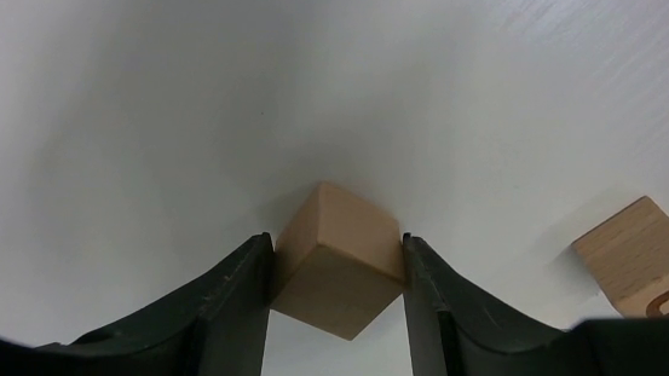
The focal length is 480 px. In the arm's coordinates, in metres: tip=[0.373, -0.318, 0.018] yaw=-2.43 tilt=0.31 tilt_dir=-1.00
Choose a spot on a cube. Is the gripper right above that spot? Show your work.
Cube: at (338, 253)
Going straight down, the gripper lands at: (336, 246)
Gap right in the picture ≈ 0.001 m
Gap up in the picture ≈ 0.016 m
Picture right, in the arm's axes = (cos(yaw), sin(yaw)) = (cos(-2.43), sin(-2.43)) = (-0.757, -0.653)
Picture up, in the arm's axes = (-sin(yaw), cos(yaw)) = (0.653, -0.757)
Move = gap right · picture right + gap up · picture up = 0.001 · (-0.757, -0.653) + 0.016 · (0.653, -0.757) = (0.010, -0.013) m
Goal = tip + move = (0.373, -0.318) + (0.010, -0.013) = (0.383, -0.331) m
Distance to move = √(0.010² + (-0.013)²) = 0.016 m
Lined up (within 0.02 m)? 0.016 < 0.02, so yes
